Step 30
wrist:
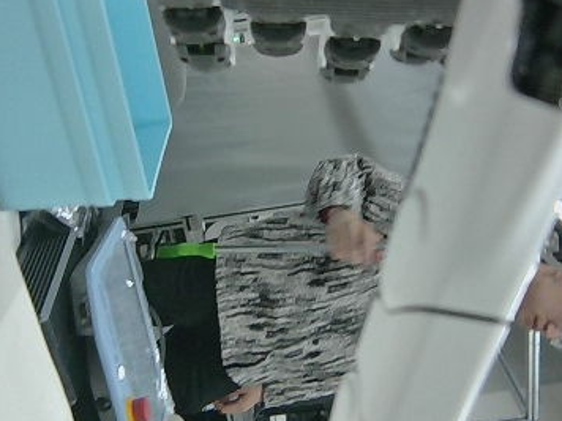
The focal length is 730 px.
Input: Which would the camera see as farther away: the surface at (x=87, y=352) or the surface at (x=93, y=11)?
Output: The surface at (x=87, y=352).
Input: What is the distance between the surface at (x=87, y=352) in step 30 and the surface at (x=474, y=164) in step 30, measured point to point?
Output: 74.8 cm.
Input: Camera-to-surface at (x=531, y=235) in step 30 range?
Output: 10.6 cm.
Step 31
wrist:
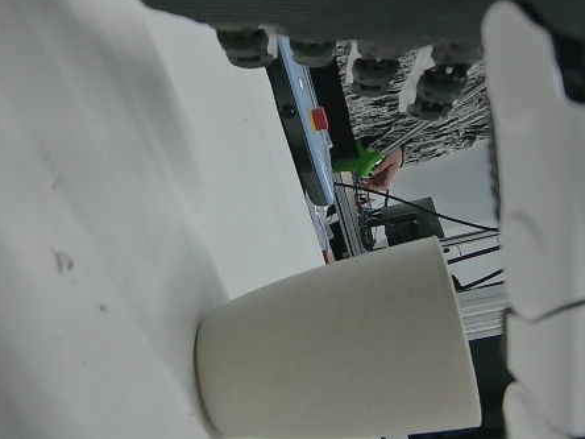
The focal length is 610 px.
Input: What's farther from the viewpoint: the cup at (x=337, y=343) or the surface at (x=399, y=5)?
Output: The cup at (x=337, y=343).
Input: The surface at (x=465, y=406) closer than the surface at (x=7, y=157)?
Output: Nope.
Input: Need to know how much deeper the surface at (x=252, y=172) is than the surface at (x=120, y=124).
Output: 21.1 cm.
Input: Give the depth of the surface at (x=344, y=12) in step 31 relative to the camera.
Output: 9.0 cm.
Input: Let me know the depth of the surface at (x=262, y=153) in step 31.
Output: 49.4 cm.
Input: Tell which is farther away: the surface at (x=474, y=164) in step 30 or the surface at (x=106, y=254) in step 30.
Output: The surface at (x=106, y=254) in step 30.
